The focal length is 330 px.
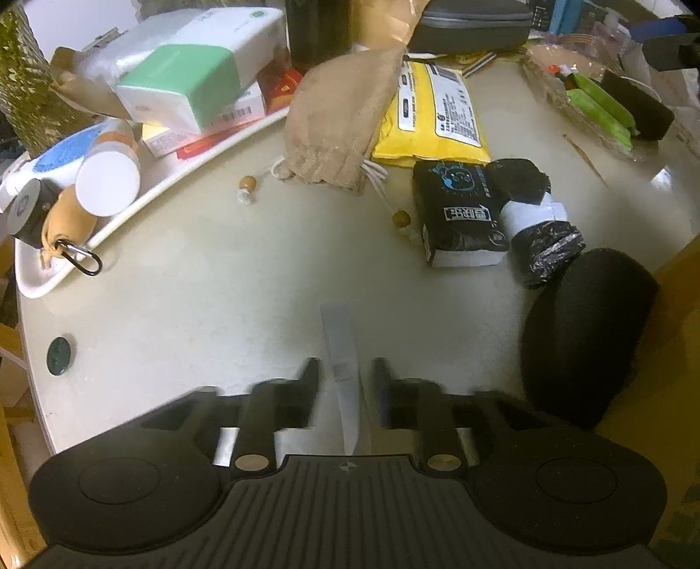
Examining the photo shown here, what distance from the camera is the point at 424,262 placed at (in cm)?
19.7

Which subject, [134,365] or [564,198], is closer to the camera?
[134,365]

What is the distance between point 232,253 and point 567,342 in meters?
0.202

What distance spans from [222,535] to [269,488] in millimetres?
15

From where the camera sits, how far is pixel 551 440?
60mm

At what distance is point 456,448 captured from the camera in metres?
0.064

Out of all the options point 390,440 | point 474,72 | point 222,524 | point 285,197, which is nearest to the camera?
point 222,524

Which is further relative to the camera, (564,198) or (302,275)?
(564,198)

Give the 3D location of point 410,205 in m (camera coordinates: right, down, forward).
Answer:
(0.042, -0.058, 0.211)

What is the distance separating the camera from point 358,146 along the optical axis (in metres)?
0.203

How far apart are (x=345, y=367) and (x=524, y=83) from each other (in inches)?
15.62

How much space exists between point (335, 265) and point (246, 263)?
0.187 feet

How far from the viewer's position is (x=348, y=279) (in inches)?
7.59

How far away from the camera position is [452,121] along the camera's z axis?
20.2 centimetres

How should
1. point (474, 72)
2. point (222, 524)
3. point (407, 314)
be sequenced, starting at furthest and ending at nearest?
point (474, 72) > point (407, 314) > point (222, 524)

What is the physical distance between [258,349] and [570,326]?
169 millimetres

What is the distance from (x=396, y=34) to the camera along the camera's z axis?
0.858ft

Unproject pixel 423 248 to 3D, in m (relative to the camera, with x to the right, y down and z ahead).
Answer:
(0.048, -0.027, 0.200)

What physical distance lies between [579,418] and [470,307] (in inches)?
3.65

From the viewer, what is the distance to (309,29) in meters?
0.223

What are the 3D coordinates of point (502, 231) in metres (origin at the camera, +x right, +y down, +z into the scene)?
(0.093, -0.036, 0.178)

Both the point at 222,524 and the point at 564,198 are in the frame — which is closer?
the point at 222,524

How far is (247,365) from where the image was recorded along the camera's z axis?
17.4 centimetres
